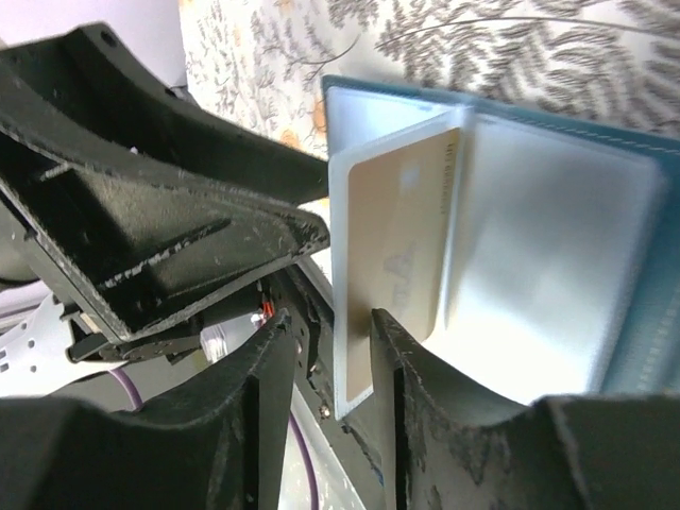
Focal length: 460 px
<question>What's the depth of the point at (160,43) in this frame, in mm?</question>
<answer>525mm</answer>
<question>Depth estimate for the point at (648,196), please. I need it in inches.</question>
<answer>4.0in</answer>
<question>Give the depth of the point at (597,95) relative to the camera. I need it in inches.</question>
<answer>4.6in</answer>
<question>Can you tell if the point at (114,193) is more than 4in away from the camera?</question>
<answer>yes</answer>
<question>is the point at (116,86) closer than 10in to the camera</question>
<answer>yes</answer>
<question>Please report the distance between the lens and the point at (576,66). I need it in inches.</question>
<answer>4.7in</answer>
